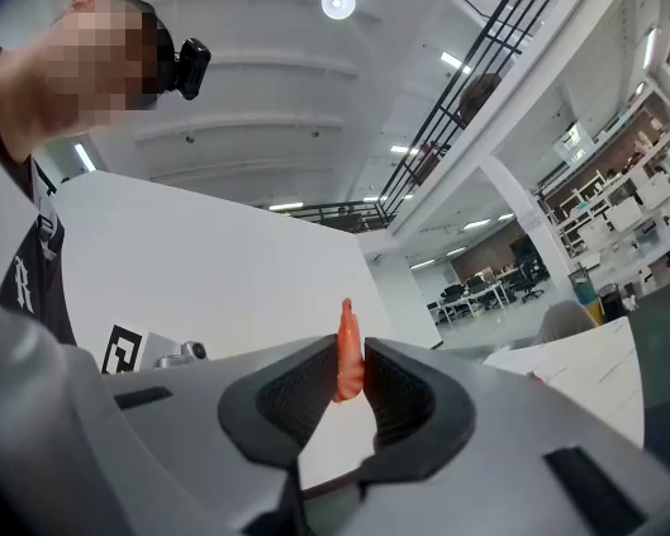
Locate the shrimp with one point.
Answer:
(348, 357)

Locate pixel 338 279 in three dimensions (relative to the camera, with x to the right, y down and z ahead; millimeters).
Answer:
(31, 99, 1637)

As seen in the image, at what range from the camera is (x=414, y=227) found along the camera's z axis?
133.30 inches

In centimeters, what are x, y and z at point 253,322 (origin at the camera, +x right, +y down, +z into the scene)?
(-52.0, 35.2, 118.3)

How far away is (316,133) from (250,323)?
16.303 feet

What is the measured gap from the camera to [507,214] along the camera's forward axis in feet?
15.35

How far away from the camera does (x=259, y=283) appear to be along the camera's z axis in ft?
4.31

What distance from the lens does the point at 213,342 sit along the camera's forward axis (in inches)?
40.10

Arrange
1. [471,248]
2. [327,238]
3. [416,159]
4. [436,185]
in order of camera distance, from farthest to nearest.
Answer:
[471,248], [416,159], [436,185], [327,238]

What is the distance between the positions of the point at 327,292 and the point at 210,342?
880mm

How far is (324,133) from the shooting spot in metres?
4.42

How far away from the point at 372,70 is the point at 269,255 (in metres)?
4.60

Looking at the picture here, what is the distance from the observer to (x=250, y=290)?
1.26 m

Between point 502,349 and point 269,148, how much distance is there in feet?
21.97

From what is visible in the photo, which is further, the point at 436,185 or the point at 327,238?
the point at 436,185

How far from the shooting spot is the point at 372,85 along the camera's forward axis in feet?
10.18

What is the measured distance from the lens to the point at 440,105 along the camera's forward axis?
2140 millimetres

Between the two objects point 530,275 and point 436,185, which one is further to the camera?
point 530,275
